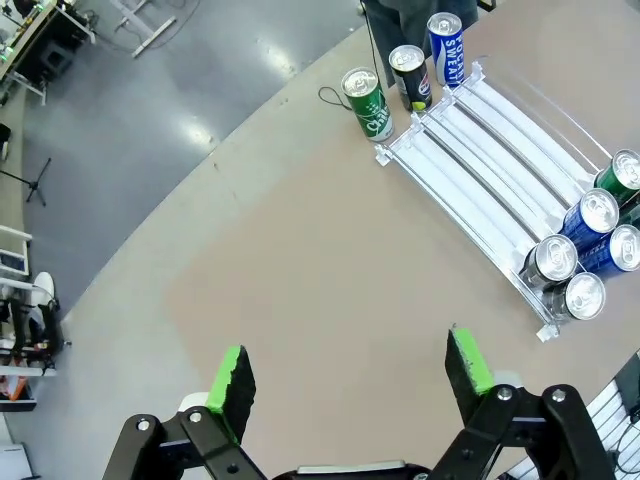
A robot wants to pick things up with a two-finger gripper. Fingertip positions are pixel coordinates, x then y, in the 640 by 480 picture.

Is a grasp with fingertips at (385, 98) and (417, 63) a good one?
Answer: No

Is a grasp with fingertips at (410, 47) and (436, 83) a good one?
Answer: Yes

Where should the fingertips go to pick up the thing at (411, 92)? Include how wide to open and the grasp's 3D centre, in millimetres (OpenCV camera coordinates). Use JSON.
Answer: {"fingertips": [[392, 82], [429, 63]], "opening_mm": 66, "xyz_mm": [137, -256, 488]}

